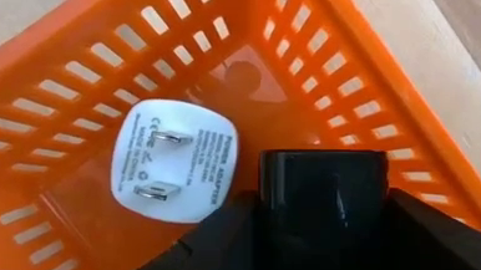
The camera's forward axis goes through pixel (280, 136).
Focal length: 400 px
the fingertips are the origin. camera axes are x forward, y left, z up. where is the white plug adapter, in inches?
=> (-0.3, 1.6, 0.4)
